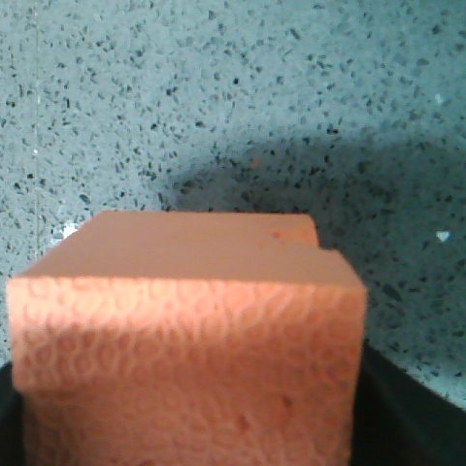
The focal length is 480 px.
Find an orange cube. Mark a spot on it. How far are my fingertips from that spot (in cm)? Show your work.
Where the fingertips would meet: at (202, 352), depth ≈ 11.7 cm
Orange cube: at (183, 339), depth ≈ 7.6 cm
Forward = object depth - fingertip depth = 7.6 - 11.7 = -4.1 cm
Right of the fingertips ≈ -0.4 cm
Down from the fingertips ≈ -1.3 cm
Straight-line distance = sqrt(forward^2 + right^2 + down^2) = sqrt((-4.1)^2 + (-0.4)^2 + (-1.3)^2) = 4.3 cm
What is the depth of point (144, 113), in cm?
16.0
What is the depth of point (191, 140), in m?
0.157
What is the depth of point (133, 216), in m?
0.117
